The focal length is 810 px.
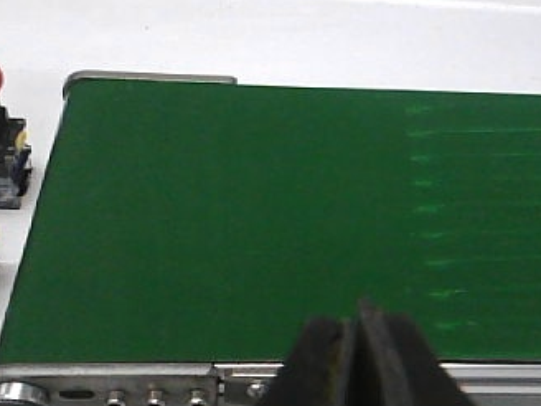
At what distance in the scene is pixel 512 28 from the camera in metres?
0.53

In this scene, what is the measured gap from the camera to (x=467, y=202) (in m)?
0.34

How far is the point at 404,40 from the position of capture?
1.713ft

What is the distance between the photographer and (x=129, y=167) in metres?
0.35

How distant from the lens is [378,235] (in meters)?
0.33

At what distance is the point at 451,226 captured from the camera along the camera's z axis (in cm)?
33.5

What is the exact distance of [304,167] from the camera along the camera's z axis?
1.169ft

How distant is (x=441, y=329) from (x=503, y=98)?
5.45 inches

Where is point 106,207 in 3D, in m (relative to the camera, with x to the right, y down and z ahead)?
(-0.067, 0.002, 0.341)

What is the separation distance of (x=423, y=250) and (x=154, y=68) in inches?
9.35

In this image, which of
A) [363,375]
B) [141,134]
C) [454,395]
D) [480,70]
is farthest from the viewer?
[480,70]

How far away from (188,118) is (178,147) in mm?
19

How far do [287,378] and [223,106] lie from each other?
0.29 m

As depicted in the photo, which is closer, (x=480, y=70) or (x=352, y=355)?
(x=352, y=355)

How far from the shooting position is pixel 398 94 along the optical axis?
0.39 m

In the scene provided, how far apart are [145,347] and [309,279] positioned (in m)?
0.07

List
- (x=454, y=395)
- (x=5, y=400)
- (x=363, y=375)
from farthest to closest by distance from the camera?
(x=5, y=400) → (x=363, y=375) → (x=454, y=395)

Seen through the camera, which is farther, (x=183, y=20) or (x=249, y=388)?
(x=183, y=20)

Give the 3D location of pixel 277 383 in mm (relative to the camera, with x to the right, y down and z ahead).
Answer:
(1, 21, 96)

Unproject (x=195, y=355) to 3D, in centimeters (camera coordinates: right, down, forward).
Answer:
(-2.6, 5.5, 29.6)

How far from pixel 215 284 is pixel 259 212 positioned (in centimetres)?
4.0

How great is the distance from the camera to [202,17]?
53.2 centimetres
